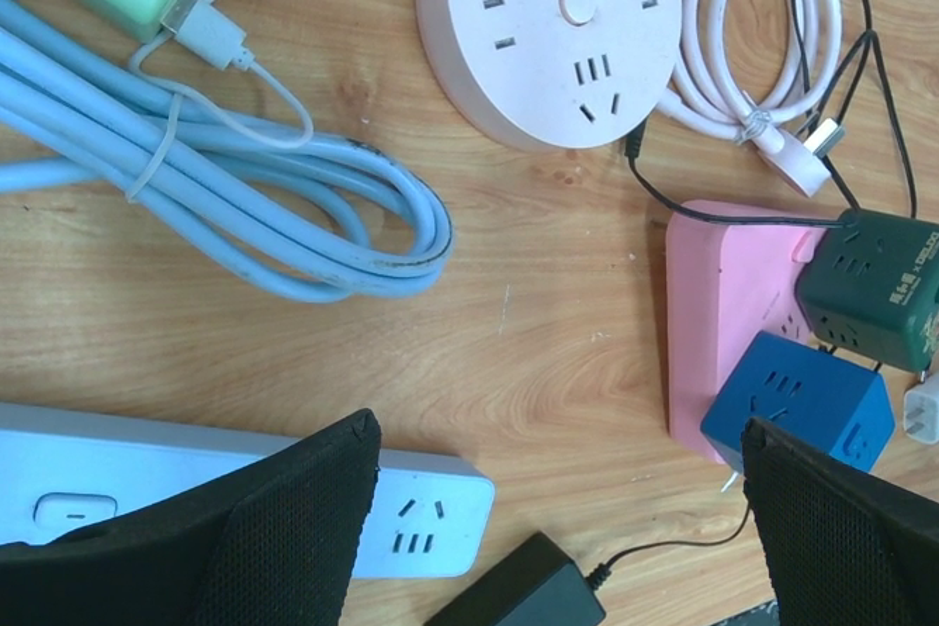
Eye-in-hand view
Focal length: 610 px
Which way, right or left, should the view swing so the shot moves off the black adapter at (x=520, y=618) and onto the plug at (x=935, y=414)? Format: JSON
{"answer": "right"}

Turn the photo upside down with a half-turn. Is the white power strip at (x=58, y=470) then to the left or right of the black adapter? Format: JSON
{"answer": "right"}

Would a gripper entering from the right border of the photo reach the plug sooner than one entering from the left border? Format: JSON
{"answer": "yes"}

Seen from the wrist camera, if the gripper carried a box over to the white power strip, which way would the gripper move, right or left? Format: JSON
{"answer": "left"}

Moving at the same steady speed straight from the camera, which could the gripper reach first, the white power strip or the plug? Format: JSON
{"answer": "the white power strip"}

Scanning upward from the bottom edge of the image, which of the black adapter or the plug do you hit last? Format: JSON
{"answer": "the plug"}

